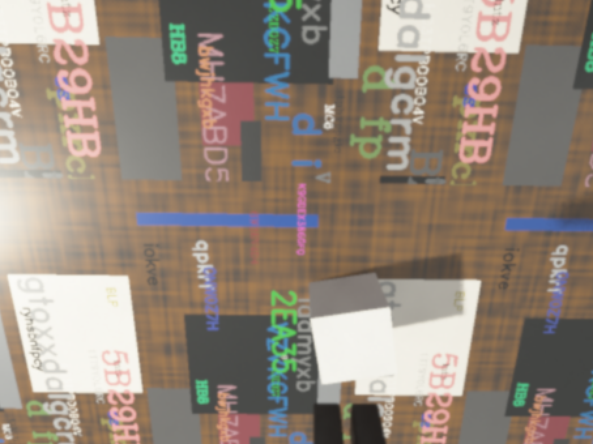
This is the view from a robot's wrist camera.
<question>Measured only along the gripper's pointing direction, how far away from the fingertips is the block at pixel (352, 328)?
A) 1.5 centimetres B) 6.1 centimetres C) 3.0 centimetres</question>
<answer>B</answer>
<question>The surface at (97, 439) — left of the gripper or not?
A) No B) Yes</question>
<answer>B</answer>
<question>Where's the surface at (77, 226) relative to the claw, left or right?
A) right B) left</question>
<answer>B</answer>
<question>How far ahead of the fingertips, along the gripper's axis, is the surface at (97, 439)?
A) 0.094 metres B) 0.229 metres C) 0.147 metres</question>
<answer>A</answer>
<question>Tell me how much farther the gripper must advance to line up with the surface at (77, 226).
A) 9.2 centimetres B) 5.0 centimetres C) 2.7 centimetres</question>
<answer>A</answer>
